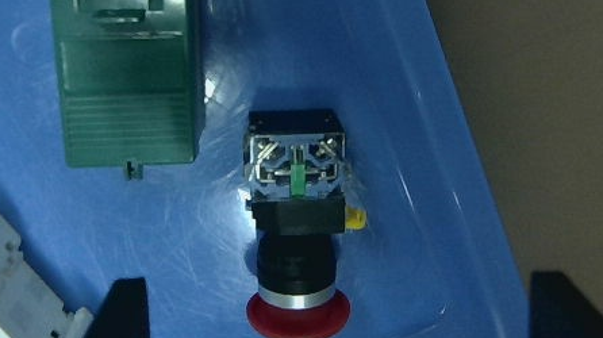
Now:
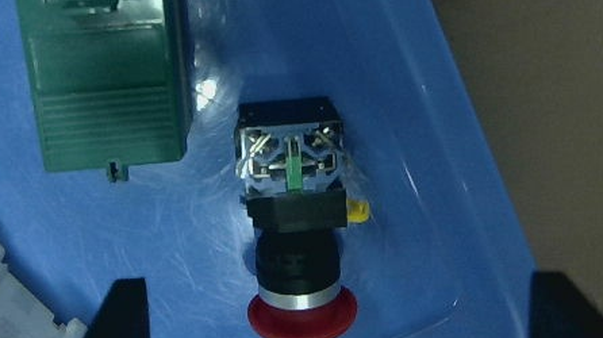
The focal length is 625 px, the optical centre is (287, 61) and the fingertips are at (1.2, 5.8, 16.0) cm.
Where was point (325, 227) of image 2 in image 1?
[324, 233]
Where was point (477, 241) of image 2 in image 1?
[466, 253]
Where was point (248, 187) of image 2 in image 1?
[254, 191]
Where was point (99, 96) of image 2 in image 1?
[120, 99]
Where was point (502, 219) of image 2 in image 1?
[490, 234]
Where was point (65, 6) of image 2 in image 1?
[96, 14]
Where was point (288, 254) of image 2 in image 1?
[288, 256]
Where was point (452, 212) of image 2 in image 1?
[443, 225]
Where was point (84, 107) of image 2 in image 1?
[106, 109]
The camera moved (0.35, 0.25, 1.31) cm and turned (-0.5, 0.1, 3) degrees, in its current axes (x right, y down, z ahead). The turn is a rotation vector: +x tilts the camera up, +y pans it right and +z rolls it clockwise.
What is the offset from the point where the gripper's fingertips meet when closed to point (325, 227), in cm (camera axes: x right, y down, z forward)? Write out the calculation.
In image 1: (324, 233)
Lens distortion: small
With the camera's turn undone = (324, 233) rotated by (0.5, -0.1, -3) degrees = (332, 225)
Disparity in x = 332 - 325 = 7 px, too small to triangulate
Depth ≈ 19.7 cm
Right of the camera = (x - centre x) · depth / focal length = (325 - 287) · 19.7 / 625 = 1.2 cm
Down from the camera = (y - centre y) · depth / focal length = (227 - 61) · 19.7 / 625 = 5.2 cm
Offset = (right, down, depth) - fingertips = (1.2, 5.2, 19.7) - (1.2, 5.8, 16.0) = (0.0, -0.6, 3.7) cm
Would the fingertips close on that exact spot? no
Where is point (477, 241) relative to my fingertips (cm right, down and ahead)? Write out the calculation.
In image 1: (466, 253)
Lens distortion: small
With the camera's turn undone = (466, 253) rotated by (0.5, -0.1, -3) degrees = (474, 237)
Disparity in y = 237 - 241 = -4 px, too small to triangulate
Depth ≈ 22.0 cm
Right of the camera = (x - centre x) · depth / focal length = (477 - 287) · 22.0 / 625 = 6.7 cm
Down from the camera = (y - centre y) · depth / focal length = (241 - 61) · 22.0 / 625 = 6.3 cm
Offset = (right, down, depth) - fingertips = (6.7, 6.3, 22.0) - (1.2, 5.8, 16.0) = (5.5, 0.5, 6.0) cm
Would the fingertips close on that exact spot? no
